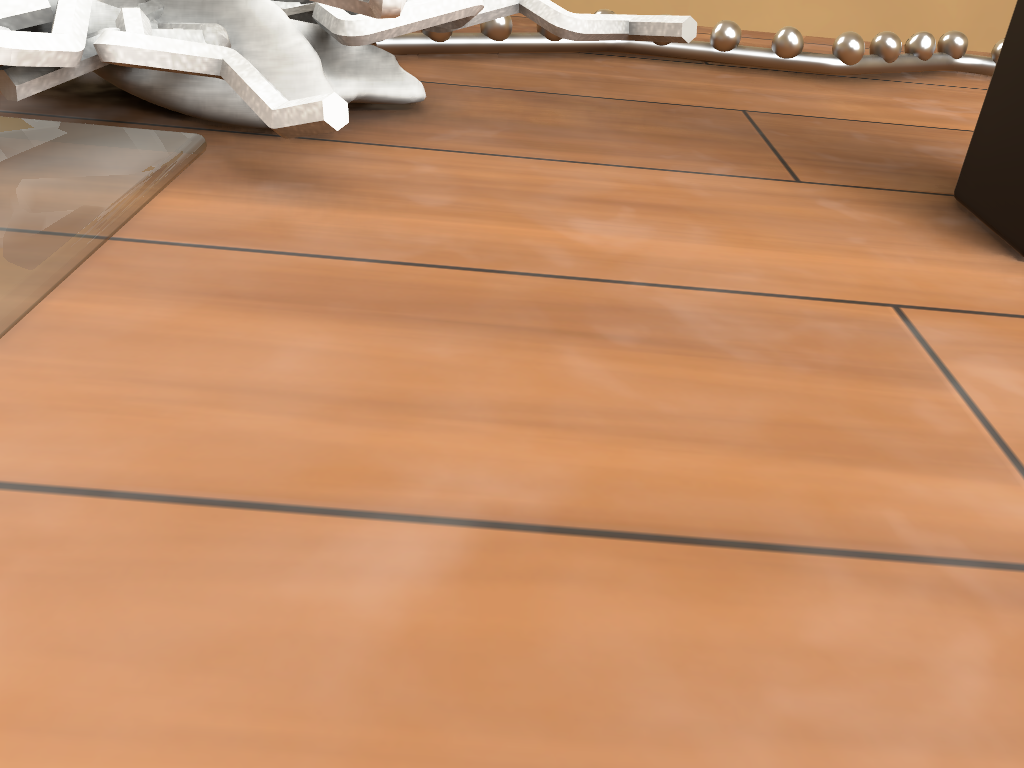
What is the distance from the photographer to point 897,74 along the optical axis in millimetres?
617

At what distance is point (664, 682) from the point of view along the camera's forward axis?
0.146 meters

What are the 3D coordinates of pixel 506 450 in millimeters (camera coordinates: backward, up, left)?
(-198, -14, 1)

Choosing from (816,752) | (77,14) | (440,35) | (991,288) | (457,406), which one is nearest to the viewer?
(816,752)

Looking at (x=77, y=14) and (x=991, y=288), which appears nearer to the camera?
(x=991, y=288)

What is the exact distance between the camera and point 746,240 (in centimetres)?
32.0

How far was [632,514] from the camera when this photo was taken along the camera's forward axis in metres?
0.182

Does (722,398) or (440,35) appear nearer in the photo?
(722,398)

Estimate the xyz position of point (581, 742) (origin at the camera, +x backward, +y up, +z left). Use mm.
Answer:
(-134, -52, -10)

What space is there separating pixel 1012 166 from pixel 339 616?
301mm

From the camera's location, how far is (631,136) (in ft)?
1.398

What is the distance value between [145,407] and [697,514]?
0.389ft

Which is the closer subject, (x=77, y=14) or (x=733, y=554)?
(x=733, y=554)

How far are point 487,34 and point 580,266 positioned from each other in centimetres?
31.8

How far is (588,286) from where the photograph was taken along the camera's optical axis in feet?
0.903

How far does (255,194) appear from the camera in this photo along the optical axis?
12.58 inches

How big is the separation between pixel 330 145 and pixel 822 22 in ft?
4.906

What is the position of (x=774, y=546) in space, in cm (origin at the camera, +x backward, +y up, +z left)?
(-17.7, -3.1, -5.0)

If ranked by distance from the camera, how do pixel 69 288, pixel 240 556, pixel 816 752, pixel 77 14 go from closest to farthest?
pixel 816 752, pixel 240 556, pixel 69 288, pixel 77 14

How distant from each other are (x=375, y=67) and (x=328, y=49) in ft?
0.079

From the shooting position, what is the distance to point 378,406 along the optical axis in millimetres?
208

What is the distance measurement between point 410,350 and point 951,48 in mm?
559

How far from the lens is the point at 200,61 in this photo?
0.331 meters
